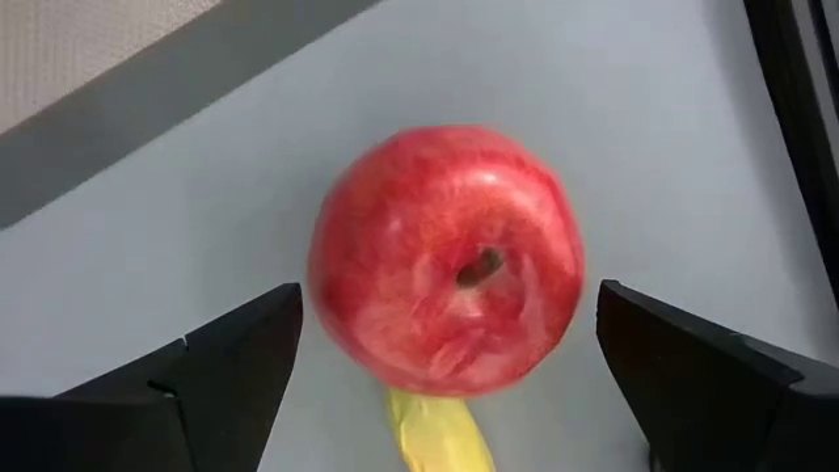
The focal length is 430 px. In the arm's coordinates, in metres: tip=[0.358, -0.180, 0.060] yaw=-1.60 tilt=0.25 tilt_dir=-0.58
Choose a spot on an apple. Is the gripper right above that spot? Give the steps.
Apple: pixel (446, 256)
Spot straight below the gripper: (458, 304)
Offset right in the picture ≈ -0.005 m
Offset up in the picture ≈ 0.015 m
Picture right, in the arm's axes = (cos(yaw), sin(yaw)) = (cos(-1.60), sin(-1.60)) = (-0.029, -1.000)
Picture up, in the arm's axes = (-sin(yaw), cos(yaw)) = (1.000, -0.029)
Move = offset right × picture right + offset up × picture up = -0.005 × (-0.029, -1.000) + 0.015 × (1.000, -0.029) = (0.015, 0.005) m
New position = tip + move = (0.358, -0.180) + (0.015, 0.005) = (0.373, -0.175) m
Length of the move = √(0.015² + 0.005²) = 0.016 m
Lined up (within 0.02 m)? 0.016 < 0.02, so yes
